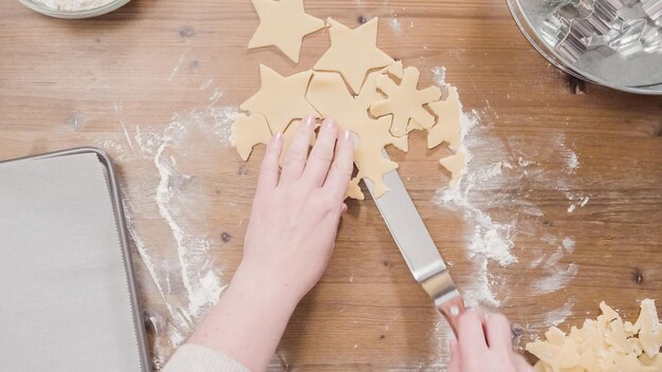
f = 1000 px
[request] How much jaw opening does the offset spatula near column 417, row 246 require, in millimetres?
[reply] Approx. 36 millimetres
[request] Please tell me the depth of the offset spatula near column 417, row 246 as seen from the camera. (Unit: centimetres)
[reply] Approx. 104.1 centimetres
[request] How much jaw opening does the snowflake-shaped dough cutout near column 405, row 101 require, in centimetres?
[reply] Approx. 7.3 centimetres
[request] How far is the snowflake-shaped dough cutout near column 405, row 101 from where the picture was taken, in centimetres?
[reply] Approx. 106.6 centimetres
